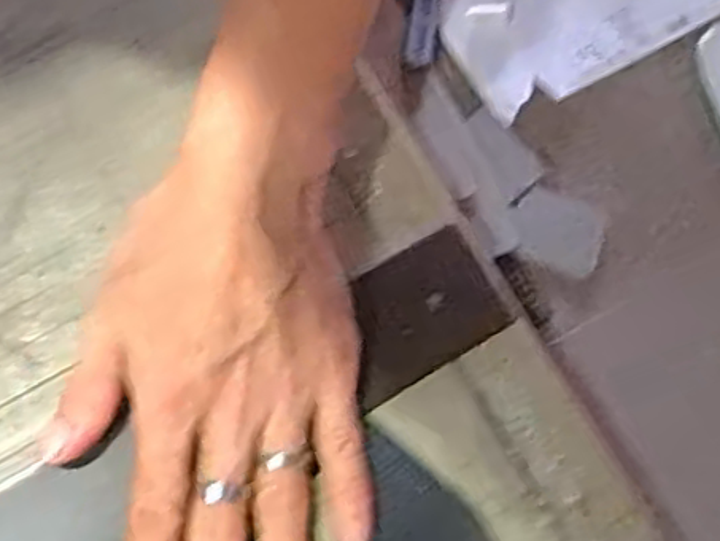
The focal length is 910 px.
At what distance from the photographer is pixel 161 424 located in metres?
0.320

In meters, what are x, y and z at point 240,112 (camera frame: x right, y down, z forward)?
(-0.043, -0.056, 0.312)

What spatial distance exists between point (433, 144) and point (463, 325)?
8.2 cm

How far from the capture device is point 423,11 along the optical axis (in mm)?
418

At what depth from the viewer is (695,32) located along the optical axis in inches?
16.83

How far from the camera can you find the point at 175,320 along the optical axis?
1.033ft

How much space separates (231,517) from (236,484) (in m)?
0.012

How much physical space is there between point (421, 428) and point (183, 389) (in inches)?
3.91

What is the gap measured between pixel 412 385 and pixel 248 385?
73 mm

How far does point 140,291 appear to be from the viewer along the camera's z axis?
0.318m

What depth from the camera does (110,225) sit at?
36.1 centimetres

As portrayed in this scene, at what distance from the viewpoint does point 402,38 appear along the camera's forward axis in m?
0.411

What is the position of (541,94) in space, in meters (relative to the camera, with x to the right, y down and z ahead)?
(0.080, -0.080, 0.414)

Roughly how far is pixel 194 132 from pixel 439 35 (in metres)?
0.151

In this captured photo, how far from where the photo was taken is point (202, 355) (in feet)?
1.032

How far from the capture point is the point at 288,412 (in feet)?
1.089

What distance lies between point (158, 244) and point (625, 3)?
24.9 centimetres

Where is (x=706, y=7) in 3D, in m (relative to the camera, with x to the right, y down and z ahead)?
(0.159, -0.123, 0.430)
